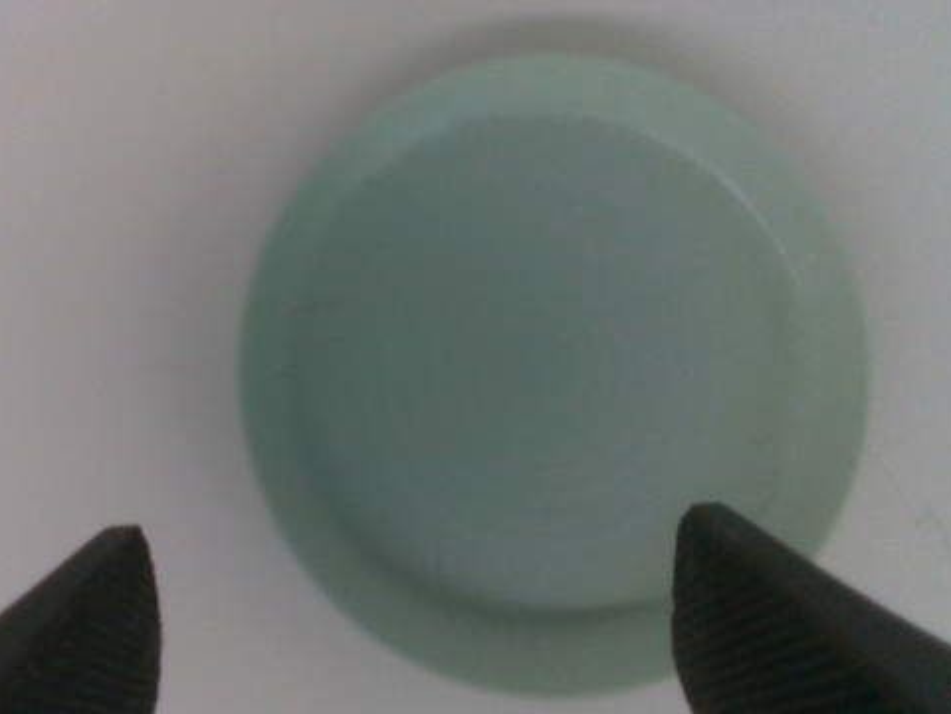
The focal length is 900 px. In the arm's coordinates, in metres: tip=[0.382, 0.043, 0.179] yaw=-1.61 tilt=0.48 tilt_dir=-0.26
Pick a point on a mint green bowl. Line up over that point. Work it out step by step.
Mint green bowl: pixel (553, 338)
Where the gripper would land: (354, 517)
Error right in the image ≈ 0.063 m
Error up in the image ≈ 0.053 m
Image right, in the arm's axes = (cos(yaw), sin(yaw)) = (cos(-1.61), sin(-1.61)) = (-0.039, -0.999)
Image up, in the arm's axes = (-sin(yaw), cos(yaw)) = (0.999, -0.039)
Move = error right · image right + error up · image up = 0.063 · (-0.039, -0.999) + 0.053 · (0.999, -0.039) = (0.050, -0.065) m
Target = tip + move = (0.382, 0.043) + (0.050, -0.065) = (0.432, -0.022) m
Distance to move = √(0.050² + (-0.065)²) = 0.082 m
Lined up before the move (within 0.02 m)? 0.082 ≥ 0.02, so no
